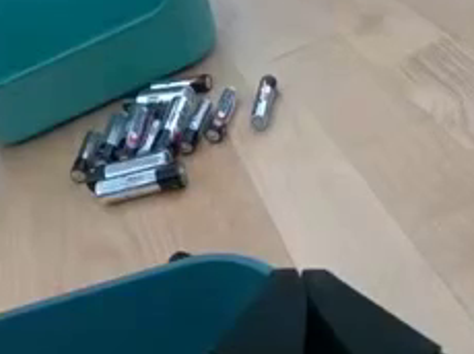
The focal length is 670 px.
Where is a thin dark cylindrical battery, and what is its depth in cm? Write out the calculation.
Pixel: (163, 180)
Endpoints: (96, 193), (187, 173)
Span in pixels = sqrt((187 - 96)^2 + (193 - 173)^2) = 93 px
Actual span: about 5.3 cm
Distance = focal length * actual span / span in pixels = 670 * 5.3 / 93 = 38.2 cm
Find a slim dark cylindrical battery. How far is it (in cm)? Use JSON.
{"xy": [95, 134], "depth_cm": 42.2}
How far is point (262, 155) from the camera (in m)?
0.355
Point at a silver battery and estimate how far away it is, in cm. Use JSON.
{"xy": [264, 101], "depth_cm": 38.5}
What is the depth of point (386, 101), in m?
0.353
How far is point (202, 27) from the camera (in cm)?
46.0
